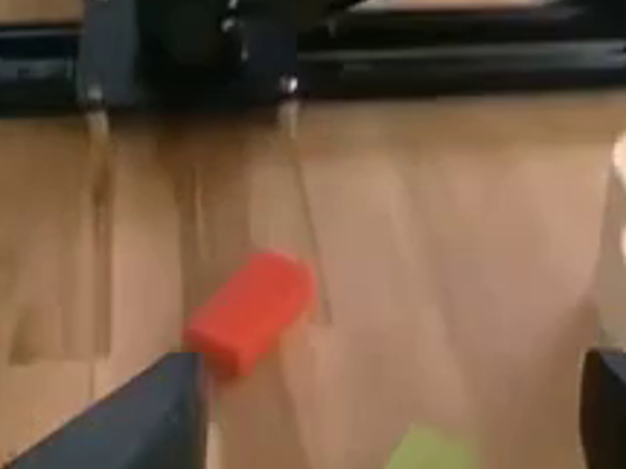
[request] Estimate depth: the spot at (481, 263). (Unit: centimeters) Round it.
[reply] The spot at (481, 263) sits about 47 centimeters away.
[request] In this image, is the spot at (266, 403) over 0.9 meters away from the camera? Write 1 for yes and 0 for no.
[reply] 0
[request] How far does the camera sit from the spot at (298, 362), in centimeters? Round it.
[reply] I'd say 42 centimeters.
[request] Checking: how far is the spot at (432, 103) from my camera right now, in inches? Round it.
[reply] Close to 22 inches.
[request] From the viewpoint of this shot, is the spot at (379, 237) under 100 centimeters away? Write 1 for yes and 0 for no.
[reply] 1
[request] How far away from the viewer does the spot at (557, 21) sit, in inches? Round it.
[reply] Roughly 24 inches.
